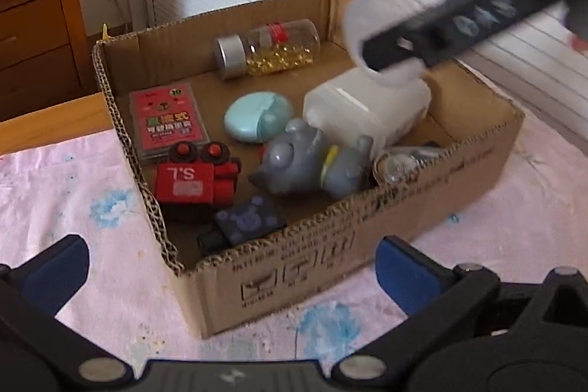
Prompt: If the photo is flipped horizontally, on which side of the toy @ [255, 117] would the wooden nightstand @ [1, 50] appear: right or left?
Response: Right.

Prompt: If this photo were flipped top-to-bottom, would the wooden nightstand @ [1, 50] be to the right or left of the toy @ [255, 117]?
Response: Left.

Prompt: Which half of the photo should I crop off to keep the part of the pink floral cloth @ [555, 211], left or right?
Response: Left.

Prompt: If a portrait-mode effect kept the foreground crisp and blurred the background, which of the wooden nightstand @ [1, 50] or the toy @ [255, 117] would end up sharper?
Response: The toy.

